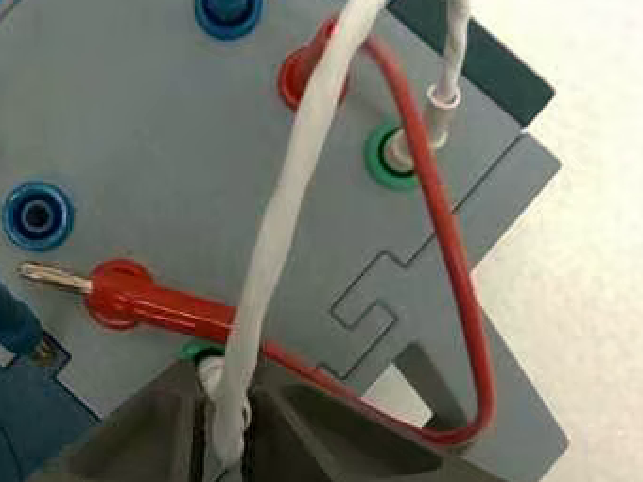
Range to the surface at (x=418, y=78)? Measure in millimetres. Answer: The surface at (x=418, y=78) appears at a camera distance of 167 mm.
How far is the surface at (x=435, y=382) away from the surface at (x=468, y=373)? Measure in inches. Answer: The direct distance between the surface at (x=435, y=382) and the surface at (x=468, y=373) works out to 0.3 in.
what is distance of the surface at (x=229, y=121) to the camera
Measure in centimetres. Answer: Looking through the camera, the surface at (x=229, y=121) is about 16.0 cm away.
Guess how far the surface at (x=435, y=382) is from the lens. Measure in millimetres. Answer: In camera coordinates, the surface at (x=435, y=382) has a depth of 168 mm.
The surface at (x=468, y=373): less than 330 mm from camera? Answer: Yes.
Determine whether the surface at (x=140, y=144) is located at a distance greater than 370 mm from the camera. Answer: No.
